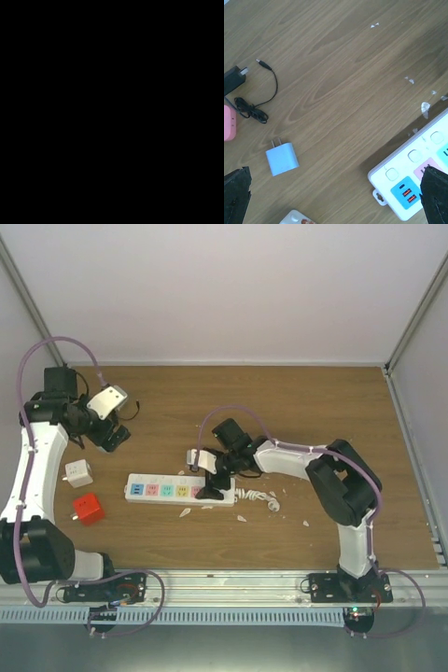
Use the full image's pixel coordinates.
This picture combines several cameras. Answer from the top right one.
**Q: distance between the black adapter at [229, 81] and the blue plug at [282, 159] in inches? Number only.**
6.5

**Check whether the distance from the camera to the blue plug at [282, 159] exceeds 20 in. Yes or no?**
no

**What is the distance between the camera and the black adapter at [229, 81] in inches? Number only.**
12.4

**Let me know the depth of the surface at [317, 141]. Answer in inches. Number only.**
12.3

**Camera distance of the surface at [329, 118] in inches? Number only.**
12.5

**Give me the depth of the surface at [333, 79]. Answer in inches. Number only.**
12.9

